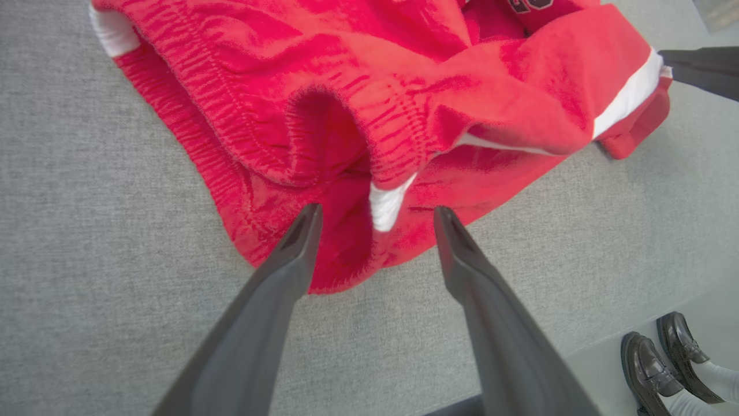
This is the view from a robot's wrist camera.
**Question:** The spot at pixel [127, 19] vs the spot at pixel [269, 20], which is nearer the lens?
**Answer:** The spot at pixel [127, 19].

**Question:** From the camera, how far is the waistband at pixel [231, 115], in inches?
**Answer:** 4.2 inches.

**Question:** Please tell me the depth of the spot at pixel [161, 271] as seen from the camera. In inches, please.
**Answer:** 4.7 inches.

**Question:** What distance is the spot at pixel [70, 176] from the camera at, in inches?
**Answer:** 4.3 inches.

